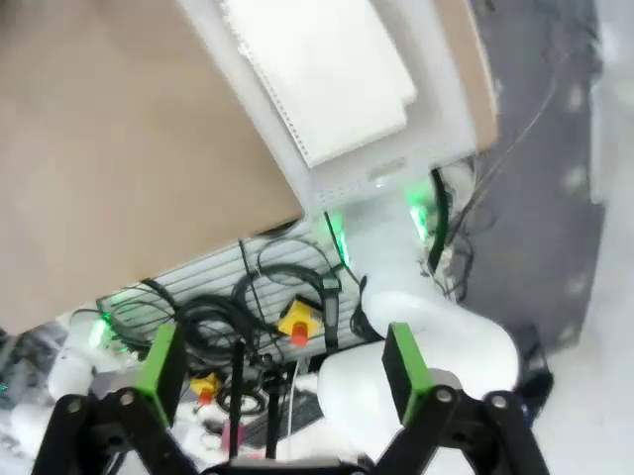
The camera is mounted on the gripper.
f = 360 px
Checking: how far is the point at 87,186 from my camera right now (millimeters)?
465

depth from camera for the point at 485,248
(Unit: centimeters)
157.6

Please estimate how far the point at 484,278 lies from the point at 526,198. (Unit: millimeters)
469

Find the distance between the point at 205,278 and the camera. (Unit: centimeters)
77.1

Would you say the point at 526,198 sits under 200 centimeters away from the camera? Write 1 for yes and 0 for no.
1

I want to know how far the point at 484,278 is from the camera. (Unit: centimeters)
168.3

